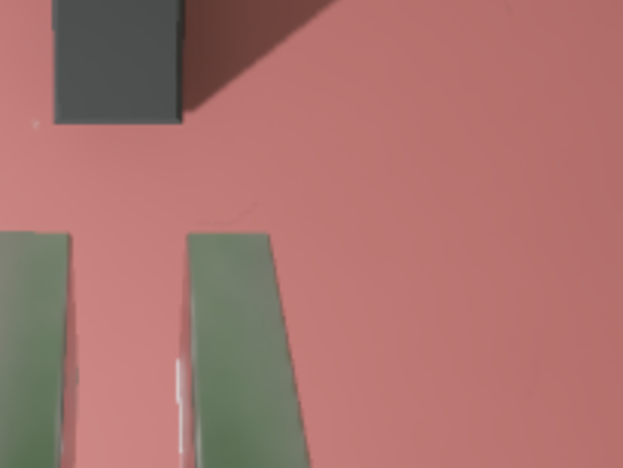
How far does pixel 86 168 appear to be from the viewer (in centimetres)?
25.0

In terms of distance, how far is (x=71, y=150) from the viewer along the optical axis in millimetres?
249

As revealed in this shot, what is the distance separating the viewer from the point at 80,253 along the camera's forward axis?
0.829ft

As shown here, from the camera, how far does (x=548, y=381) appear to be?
0.266m

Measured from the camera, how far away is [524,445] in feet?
0.877

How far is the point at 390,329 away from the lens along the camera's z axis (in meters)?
0.261

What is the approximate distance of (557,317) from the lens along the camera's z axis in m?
0.264
